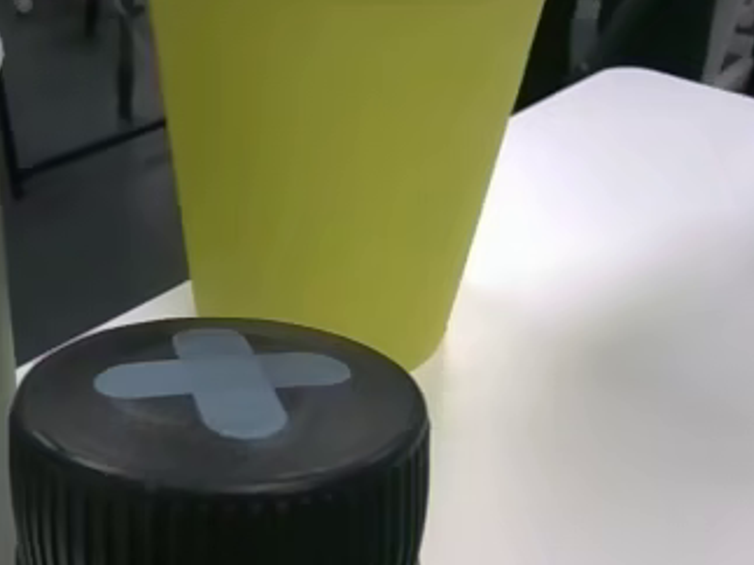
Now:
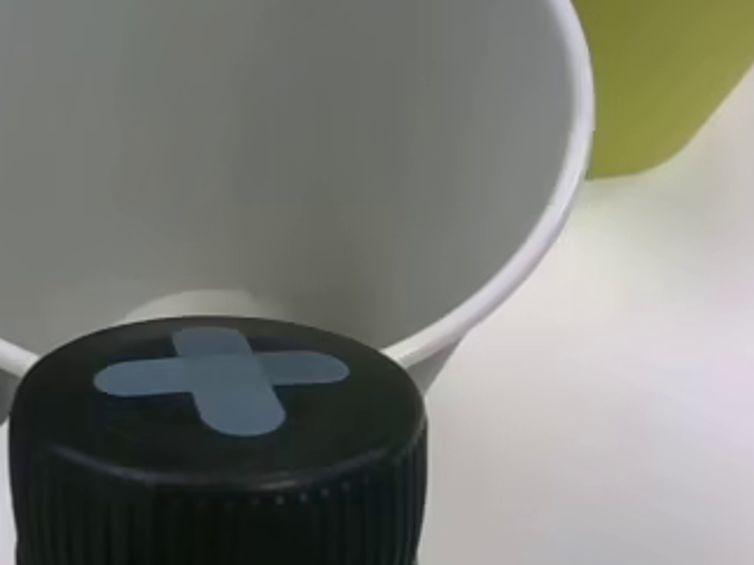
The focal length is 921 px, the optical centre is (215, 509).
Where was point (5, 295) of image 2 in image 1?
out of view
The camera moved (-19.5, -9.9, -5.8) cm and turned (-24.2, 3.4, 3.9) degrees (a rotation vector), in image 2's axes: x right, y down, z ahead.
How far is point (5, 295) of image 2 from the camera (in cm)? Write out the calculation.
In image 1: out of view, so can't triangulate
Depth by eye ≈ 37.5 cm
